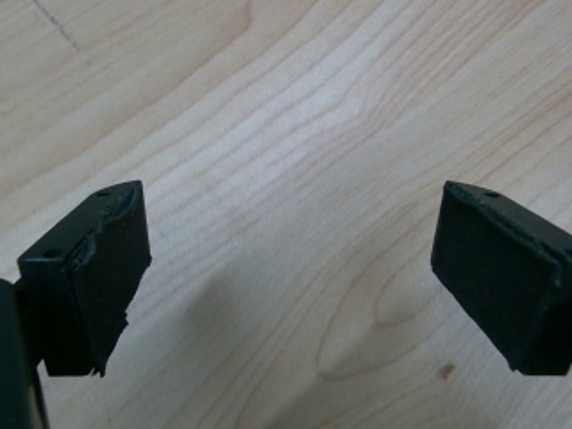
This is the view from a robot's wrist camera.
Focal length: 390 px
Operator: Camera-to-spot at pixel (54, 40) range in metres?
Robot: It's about 0.168 meters away.
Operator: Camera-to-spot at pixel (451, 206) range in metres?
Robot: It's about 0.096 meters away.
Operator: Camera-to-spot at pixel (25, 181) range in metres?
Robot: It's about 0.141 meters away.
